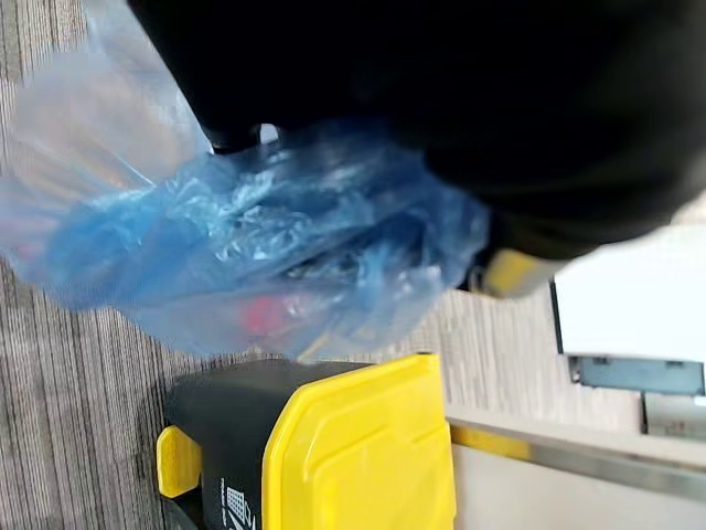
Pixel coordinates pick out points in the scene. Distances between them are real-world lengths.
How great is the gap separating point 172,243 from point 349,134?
6.1 centimetres

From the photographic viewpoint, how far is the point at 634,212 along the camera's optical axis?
6.1 cm

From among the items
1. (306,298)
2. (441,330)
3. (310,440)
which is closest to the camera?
(306,298)

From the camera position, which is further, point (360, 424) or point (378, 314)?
point (360, 424)

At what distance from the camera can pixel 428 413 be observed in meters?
0.48

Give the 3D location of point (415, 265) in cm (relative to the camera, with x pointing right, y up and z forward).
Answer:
(1.6, 0.6, 9.8)

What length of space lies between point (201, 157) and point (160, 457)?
667 millimetres

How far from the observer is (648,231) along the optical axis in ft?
0.21

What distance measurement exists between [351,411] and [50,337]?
0.51 metres

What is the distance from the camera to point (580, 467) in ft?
1.63

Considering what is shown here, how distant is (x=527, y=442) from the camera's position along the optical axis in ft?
1.73

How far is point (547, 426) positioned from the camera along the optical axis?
1.758 feet

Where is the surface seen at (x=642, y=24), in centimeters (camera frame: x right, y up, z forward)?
(3.2, 3.0, 3.9)

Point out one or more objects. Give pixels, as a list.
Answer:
- bag (244, 248)

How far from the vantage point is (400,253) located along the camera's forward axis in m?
0.10

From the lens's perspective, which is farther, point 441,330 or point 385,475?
point 441,330

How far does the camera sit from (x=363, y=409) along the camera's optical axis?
393 millimetres

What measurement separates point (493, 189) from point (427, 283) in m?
0.04
